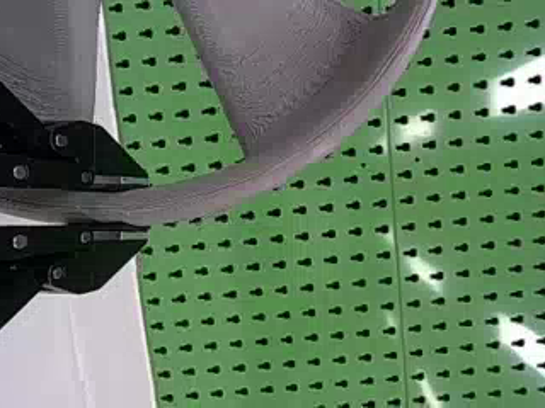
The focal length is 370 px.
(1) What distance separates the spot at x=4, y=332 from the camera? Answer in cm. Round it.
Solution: About 41 centimeters.
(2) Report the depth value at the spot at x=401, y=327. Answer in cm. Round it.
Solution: The depth is 69 centimeters.
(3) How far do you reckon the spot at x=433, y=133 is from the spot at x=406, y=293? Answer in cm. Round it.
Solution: Straight line: 30 centimeters.
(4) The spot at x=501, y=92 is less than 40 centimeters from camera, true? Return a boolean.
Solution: False
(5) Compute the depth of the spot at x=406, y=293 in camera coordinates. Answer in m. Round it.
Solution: 0.69 meters.
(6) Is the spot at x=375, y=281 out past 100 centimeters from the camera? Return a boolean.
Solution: False
